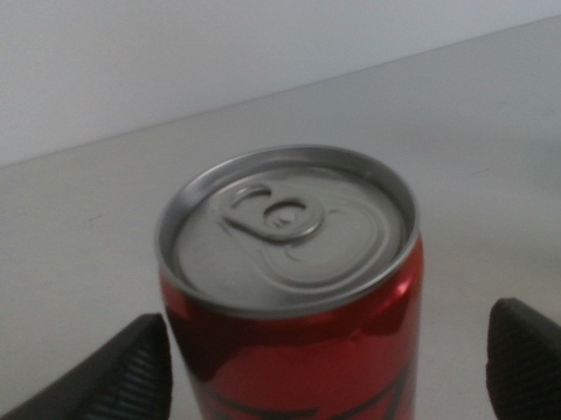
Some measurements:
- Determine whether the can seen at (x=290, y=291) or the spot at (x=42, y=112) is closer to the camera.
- The can seen at (x=290, y=291), it seems.
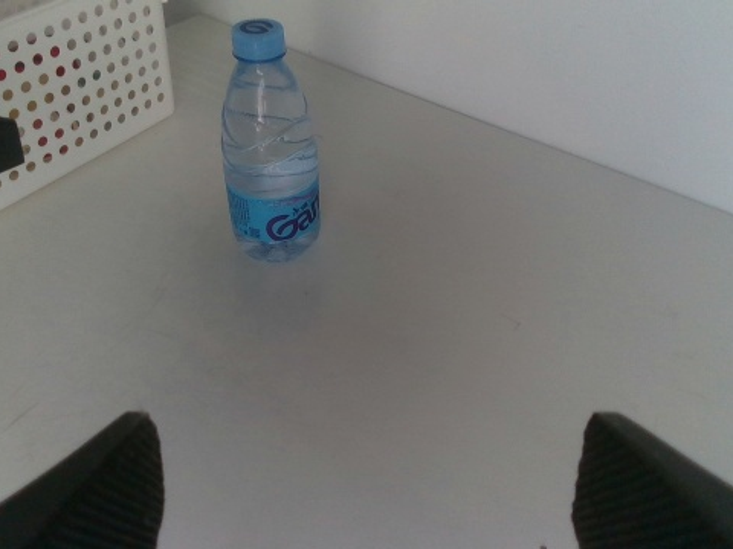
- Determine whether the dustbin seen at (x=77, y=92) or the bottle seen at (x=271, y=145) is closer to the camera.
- The bottle, it seems.
